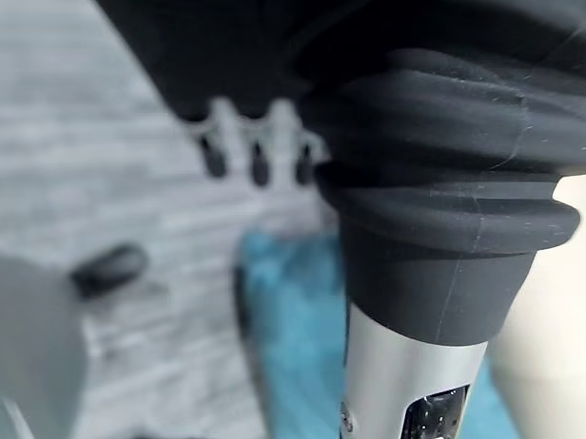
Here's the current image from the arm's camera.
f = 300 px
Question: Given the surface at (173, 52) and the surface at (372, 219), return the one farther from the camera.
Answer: surface at (173, 52)

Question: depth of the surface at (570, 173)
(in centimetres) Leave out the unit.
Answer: 7.2

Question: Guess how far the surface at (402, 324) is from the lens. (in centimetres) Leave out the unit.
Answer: 8.8

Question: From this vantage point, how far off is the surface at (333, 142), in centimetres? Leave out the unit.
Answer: 8.0

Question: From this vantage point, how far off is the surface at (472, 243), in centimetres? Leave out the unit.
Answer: 6.9

